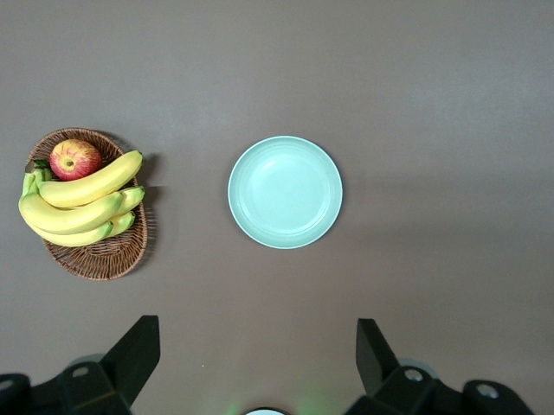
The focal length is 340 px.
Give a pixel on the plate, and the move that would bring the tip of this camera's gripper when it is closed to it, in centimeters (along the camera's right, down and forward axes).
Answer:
(286, 192), offset (2.2, -9.6, 43.8)

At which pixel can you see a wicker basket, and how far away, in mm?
[99, 254], 637 mm

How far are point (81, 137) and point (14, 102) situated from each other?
153mm

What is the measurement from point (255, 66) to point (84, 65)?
0.300 m

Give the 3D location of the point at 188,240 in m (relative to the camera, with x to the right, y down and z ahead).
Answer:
(-0.172, 0.056, 0.633)

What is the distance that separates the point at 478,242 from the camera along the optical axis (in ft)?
1.994

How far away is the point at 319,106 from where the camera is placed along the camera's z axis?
1.889ft

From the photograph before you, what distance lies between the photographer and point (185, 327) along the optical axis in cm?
66.8

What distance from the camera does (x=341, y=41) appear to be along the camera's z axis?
55.4cm

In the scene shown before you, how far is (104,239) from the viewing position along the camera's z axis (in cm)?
63.0

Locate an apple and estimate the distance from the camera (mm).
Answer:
[74,158], 538 mm

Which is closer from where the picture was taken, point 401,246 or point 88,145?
point 88,145

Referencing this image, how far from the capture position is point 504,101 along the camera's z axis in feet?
1.839

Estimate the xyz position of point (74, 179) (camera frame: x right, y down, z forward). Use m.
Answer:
(-0.339, -0.053, 0.548)

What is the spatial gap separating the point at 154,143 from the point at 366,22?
41.6 centimetres

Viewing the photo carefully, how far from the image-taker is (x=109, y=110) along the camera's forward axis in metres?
0.592

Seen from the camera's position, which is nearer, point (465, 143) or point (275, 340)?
point (465, 143)

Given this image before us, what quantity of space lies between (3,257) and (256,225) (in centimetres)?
50.8

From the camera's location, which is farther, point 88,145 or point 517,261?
point 517,261

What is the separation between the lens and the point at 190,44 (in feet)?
1.854
